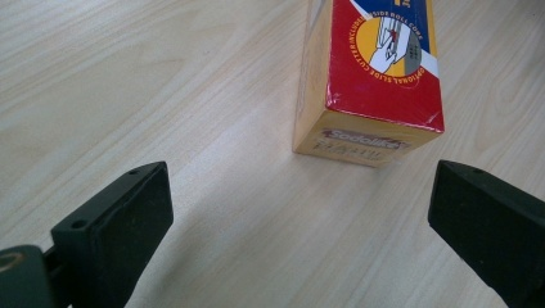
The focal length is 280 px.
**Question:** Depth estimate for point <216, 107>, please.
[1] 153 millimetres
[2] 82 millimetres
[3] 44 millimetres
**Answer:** 1

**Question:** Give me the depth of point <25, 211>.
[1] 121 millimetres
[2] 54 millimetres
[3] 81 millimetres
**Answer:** 1

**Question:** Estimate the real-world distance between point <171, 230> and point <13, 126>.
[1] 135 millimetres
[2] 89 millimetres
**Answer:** 2

